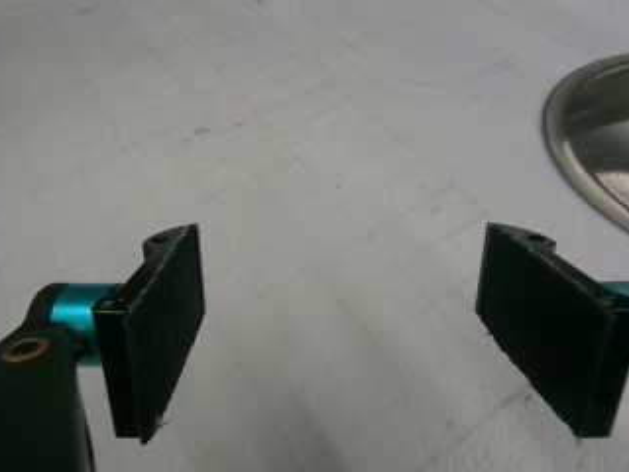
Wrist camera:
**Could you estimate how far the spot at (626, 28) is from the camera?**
26.2 centimeters from the camera.

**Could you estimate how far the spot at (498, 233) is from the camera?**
9.6 centimeters from the camera.

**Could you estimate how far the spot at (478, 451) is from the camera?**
13.1 centimeters from the camera.

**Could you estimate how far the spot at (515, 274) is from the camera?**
9.1 centimeters from the camera.

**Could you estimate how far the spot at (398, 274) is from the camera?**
16.9 centimeters from the camera.

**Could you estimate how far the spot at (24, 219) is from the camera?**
19.6 centimeters from the camera.

